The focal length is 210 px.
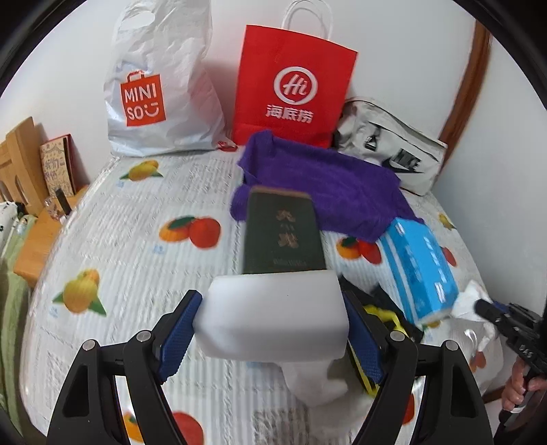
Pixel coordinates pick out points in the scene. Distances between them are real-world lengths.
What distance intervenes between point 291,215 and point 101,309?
0.24m

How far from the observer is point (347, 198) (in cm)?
37.1

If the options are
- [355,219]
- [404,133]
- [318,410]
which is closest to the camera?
[318,410]

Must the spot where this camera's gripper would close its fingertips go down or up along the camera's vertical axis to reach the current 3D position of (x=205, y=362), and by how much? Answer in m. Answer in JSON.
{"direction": "down", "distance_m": 0.084}

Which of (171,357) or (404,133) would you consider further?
(404,133)

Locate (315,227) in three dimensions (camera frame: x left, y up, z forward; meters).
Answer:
(-0.049, 0.012, 0.222)

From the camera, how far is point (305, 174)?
0.40 m

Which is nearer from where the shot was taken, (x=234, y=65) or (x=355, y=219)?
(x=355, y=219)

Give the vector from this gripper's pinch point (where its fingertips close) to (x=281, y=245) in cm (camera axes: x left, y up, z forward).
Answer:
(-1.1, 2.8, 6.6)

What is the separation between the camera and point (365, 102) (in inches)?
14.67

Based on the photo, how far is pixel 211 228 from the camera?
27.2cm

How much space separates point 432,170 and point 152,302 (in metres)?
0.68

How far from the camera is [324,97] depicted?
355 millimetres

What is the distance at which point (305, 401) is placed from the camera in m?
0.16

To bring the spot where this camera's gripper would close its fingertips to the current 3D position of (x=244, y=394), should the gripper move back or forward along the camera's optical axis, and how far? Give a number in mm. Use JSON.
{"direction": "forward", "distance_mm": 24}

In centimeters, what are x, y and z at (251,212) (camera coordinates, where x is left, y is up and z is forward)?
(2.0, 2.7, 22.1)

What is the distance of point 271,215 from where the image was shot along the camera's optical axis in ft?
0.72

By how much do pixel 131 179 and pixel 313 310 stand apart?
36.4 cm

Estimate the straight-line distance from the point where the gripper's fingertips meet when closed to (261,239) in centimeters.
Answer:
7.6

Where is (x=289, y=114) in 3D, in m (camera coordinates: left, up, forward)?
(-0.040, 0.257, 0.384)

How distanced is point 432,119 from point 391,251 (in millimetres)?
609

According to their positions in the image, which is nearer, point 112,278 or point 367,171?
point 112,278

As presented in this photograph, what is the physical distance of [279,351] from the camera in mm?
97

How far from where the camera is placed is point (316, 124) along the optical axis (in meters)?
0.40

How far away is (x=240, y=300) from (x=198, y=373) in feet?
0.39

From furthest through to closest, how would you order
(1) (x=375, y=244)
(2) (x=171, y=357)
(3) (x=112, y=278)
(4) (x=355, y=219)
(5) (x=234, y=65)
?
(5) (x=234, y=65) → (1) (x=375, y=244) → (4) (x=355, y=219) → (3) (x=112, y=278) → (2) (x=171, y=357)

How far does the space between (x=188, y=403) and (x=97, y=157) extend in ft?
2.33
